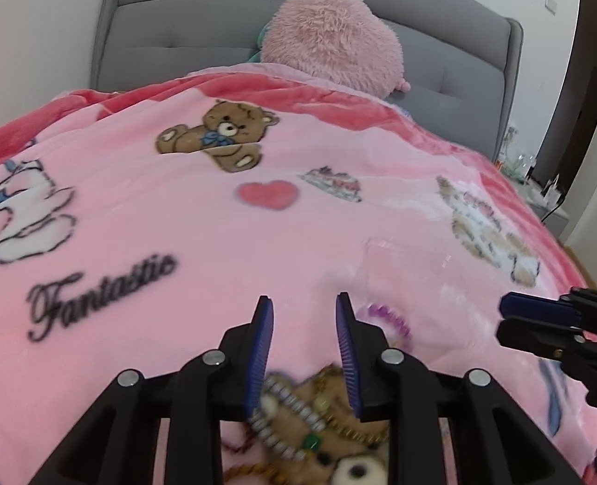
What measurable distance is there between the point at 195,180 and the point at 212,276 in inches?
6.32

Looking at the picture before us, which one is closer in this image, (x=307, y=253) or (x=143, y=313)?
(x=143, y=313)

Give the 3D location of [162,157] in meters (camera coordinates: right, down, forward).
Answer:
(-0.204, -0.126, 0.380)

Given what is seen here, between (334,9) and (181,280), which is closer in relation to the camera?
(181,280)

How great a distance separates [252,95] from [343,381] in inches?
20.80

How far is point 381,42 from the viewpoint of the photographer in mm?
606

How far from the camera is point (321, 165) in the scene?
47.2cm

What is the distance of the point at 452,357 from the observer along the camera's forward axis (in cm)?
22.6

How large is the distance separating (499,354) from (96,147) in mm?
619

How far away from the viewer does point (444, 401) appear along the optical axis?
0.063 metres

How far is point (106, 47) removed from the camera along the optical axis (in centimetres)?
64.8

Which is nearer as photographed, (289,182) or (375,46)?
(289,182)

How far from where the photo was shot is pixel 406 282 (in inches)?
11.47

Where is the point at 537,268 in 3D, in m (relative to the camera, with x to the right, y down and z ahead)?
(0.412, 0.049, 0.364)

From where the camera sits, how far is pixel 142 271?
23.3cm

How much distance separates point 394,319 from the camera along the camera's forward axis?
25.6 centimetres

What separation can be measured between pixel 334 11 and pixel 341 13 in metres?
0.019

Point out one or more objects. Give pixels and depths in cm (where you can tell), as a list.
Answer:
- purple bead bracelet [390, 319]
- pink cartoon blanket [172, 222]: 28.5 cm
- grey headboard [218, 17]: 64.3 cm
- clear plastic box [409, 263]
- pink plush pillow [334, 41]: 58.0 cm
